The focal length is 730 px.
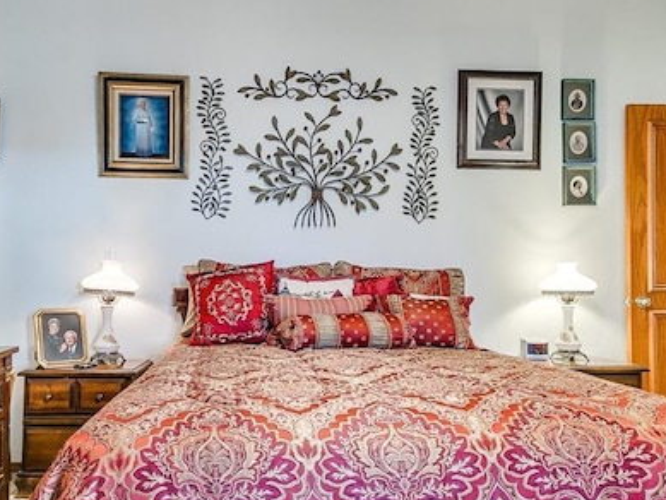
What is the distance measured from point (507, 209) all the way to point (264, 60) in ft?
5.46

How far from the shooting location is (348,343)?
3.31 m

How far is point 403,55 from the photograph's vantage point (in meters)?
4.24

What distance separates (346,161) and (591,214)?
1.50 m

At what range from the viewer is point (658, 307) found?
423 centimetres

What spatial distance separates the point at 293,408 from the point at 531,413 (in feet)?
2.01

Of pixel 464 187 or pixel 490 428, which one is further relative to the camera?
pixel 464 187

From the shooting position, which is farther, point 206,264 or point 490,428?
point 206,264

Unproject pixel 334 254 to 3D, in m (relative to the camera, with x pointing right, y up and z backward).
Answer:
(0.01, -0.02, -4.22)

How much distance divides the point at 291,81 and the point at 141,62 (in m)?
0.86

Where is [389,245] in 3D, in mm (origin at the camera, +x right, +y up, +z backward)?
(328, 28, -4242)

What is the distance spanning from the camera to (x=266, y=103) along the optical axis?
4.18 m

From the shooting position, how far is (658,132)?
4.24m

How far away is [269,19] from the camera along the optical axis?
4178mm

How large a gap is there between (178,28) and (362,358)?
7.69ft

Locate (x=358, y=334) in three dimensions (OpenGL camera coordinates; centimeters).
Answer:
(12, -38, -332)

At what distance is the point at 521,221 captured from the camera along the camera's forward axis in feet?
14.1

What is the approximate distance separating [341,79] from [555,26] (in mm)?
1341

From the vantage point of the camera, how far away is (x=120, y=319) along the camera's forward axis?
412cm

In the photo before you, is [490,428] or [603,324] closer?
[490,428]

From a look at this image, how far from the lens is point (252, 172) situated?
4168 mm
